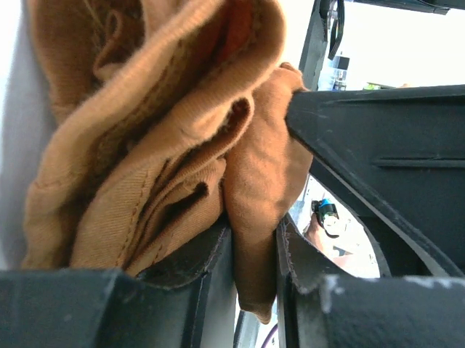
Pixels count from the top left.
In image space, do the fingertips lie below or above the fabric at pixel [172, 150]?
Below

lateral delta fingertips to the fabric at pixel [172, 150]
Left: 19 mm

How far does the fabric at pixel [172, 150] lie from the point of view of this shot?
80 mm

